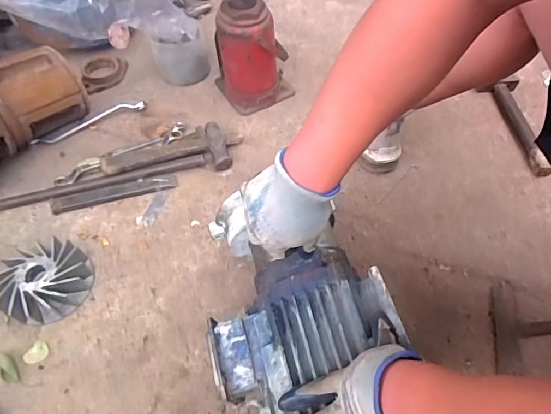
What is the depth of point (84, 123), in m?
0.895
